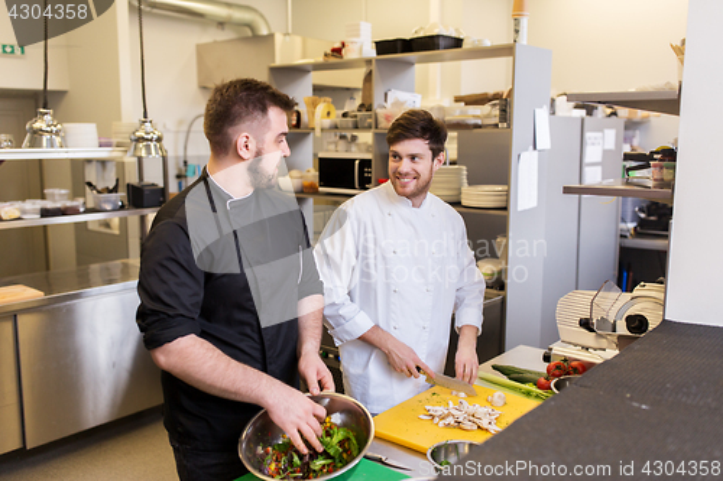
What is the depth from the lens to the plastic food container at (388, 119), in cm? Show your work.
Edges: (375, 111), (402, 111)
Actual size across the view ≈ 14.9 cm
Size in the image = 402 - 375 = 27 px
Focal length ≈ 610 px
Distance = focal length * actual size / size in the image = 610 * 14.9 / 27 = 336.6 cm
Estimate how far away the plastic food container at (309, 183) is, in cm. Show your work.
Edges: (310, 171), (310, 193)
Actual size across the view ≈ 14.6 cm
Size in the image = 193 - 171 = 22 px
Distance = focal length * actual size / size in the image = 610 * 14.6 / 22 = 404.8 cm
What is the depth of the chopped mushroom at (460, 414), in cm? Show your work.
Edges: (418, 417), (500, 428)
Actual size across the view ≈ 22.3 cm
Size in the image = sqrt((500 - 418)^2 + (428 - 417)^2) = 83 px
Distance = focal length * actual size / size in the image = 610 * 22.3 / 83 = 163.9 cm
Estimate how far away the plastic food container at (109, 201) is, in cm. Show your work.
Edges: (93, 201), (121, 201)
Actual size across the view ≈ 15.7 cm
Size in the image = 121 - 93 = 28 px
Distance = focal length * actual size / size in the image = 610 * 15.7 / 28 = 342.0 cm
